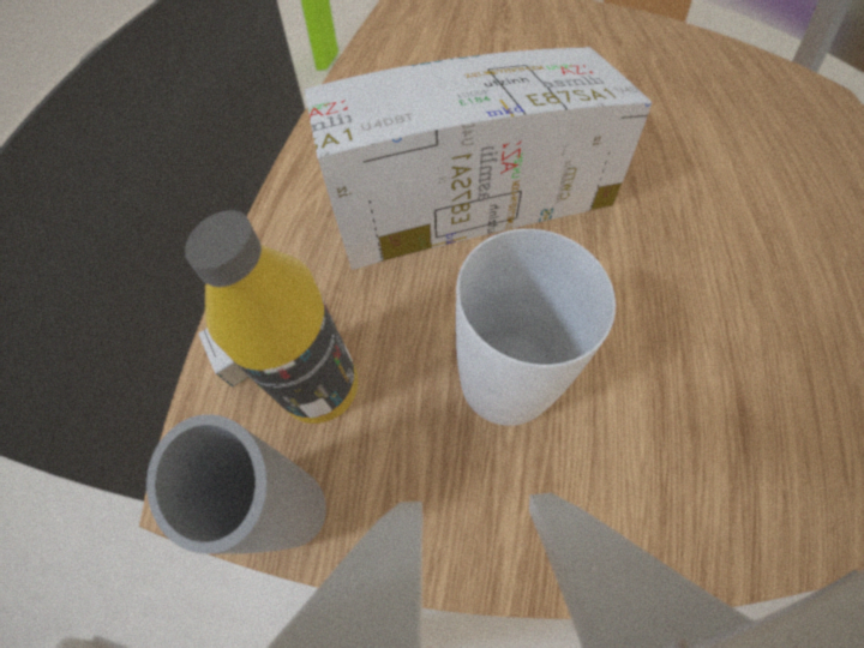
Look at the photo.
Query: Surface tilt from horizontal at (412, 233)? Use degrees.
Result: 90 degrees
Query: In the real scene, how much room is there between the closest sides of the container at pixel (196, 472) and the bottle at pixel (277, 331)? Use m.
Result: 0.029 m
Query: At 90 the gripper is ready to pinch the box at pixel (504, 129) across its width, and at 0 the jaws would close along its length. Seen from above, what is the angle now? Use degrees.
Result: 15 degrees
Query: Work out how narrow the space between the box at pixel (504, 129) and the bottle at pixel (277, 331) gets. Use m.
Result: 0.068 m
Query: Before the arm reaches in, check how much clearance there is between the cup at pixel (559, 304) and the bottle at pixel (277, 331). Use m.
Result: 0.066 m
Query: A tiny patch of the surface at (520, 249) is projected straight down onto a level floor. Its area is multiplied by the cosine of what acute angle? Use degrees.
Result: 90 degrees
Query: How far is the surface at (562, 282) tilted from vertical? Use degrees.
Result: 1 degree
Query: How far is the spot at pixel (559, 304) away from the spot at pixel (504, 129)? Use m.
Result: 0.119 m
